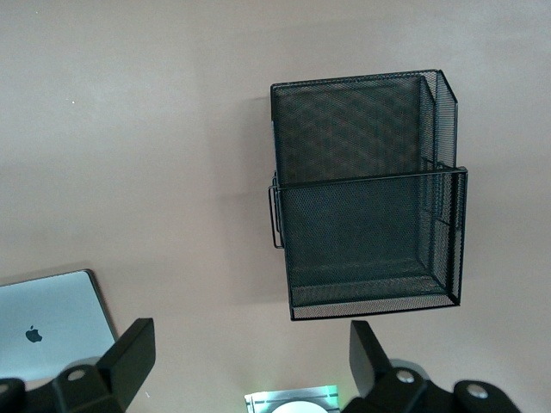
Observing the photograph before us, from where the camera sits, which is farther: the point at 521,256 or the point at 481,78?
the point at 521,256

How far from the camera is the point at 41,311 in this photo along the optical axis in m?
0.639

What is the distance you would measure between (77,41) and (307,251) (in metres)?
0.515

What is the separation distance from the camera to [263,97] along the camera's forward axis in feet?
1.792

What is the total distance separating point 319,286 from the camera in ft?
1.836

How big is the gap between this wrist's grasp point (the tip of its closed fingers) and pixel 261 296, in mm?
492

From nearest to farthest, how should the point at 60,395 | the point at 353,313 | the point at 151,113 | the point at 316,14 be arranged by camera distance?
the point at 60,395 < the point at 353,313 < the point at 316,14 < the point at 151,113

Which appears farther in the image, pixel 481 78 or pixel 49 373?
pixel 49 373

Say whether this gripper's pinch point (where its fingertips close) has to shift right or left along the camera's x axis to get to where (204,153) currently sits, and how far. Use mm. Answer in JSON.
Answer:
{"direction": "left", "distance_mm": 114}

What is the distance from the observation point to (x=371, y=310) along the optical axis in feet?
1.569

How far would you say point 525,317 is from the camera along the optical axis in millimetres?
656

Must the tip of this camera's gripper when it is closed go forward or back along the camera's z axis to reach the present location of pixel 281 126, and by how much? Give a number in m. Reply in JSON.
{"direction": "forward", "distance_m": 0.392}

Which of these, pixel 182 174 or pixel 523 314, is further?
pixel 523 314

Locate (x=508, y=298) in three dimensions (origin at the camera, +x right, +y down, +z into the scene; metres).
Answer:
(0.451, 0.178, 0.644)

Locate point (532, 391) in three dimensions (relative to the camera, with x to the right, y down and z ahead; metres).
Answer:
(0.542, 0.392, 0.704)

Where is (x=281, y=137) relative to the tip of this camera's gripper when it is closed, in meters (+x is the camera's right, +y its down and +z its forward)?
(0.018, -0.179, 0.397)

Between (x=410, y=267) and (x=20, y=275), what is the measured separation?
730 millimetres

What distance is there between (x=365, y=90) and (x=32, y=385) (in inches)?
34.33

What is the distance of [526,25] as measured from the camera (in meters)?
0.518

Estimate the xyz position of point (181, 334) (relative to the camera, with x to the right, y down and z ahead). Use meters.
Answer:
(-0.193, 0.254, 0.665)

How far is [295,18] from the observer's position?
51.5 centimetres

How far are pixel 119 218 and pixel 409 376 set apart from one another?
59.6cm

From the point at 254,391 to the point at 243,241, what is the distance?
13.41 inches

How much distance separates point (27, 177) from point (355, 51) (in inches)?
23.51

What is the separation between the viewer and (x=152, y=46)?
1.721 ft

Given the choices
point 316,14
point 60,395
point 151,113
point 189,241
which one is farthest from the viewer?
point 189,241

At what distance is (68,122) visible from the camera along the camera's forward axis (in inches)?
21.83
